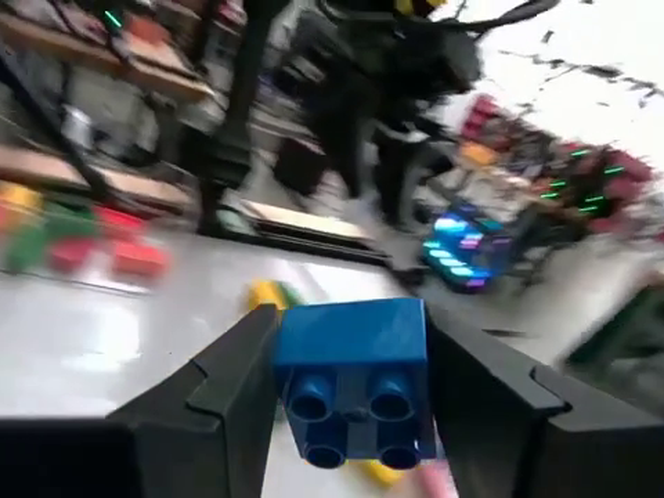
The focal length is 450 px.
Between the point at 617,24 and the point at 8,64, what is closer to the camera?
the point at 8,64

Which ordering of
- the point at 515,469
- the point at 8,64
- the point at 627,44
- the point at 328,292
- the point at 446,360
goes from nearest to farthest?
the point at 515,469, the point at 446,360, the point at 8,64, the point at 328,292, the point at 627,44

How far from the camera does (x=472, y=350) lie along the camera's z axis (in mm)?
80

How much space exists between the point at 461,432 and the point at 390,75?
12.11 inches

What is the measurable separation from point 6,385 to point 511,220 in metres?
3.409

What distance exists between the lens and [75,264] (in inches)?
19.06

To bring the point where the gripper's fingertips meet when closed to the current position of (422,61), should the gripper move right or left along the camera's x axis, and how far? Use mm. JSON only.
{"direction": "right", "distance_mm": 61}

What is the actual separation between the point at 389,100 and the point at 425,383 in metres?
0.298

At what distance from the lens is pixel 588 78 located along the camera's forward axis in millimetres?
3414

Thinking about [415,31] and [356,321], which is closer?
[356,321]

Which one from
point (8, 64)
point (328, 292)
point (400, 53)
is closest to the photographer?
point (400, 53)

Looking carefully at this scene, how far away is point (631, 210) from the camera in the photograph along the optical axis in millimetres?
3286

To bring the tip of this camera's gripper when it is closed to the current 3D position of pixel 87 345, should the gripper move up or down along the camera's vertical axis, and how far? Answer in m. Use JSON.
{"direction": "down", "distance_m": 0.071}

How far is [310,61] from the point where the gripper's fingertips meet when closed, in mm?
249

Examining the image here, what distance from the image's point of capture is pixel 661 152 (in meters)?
3.265

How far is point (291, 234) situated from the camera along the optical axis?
80.8cm

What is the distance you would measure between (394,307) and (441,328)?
0.012 meters

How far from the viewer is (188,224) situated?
0.681 metres

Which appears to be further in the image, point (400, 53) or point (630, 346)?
point (630, 346)

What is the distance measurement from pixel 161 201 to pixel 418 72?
46.0cm

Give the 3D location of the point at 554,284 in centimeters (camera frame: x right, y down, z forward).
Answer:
(174.0, 27.8, 363.4)

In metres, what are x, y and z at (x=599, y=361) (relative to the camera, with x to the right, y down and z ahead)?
(1.606, 0.679, 2.788)

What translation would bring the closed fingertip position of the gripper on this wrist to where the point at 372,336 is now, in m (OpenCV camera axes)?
(0.005, -0.001, -0.017)

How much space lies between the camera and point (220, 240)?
69.6 cm

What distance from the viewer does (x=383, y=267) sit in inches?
34.95

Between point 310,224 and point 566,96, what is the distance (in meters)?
3.352

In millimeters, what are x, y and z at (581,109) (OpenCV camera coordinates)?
(1854, -1034, 3443)
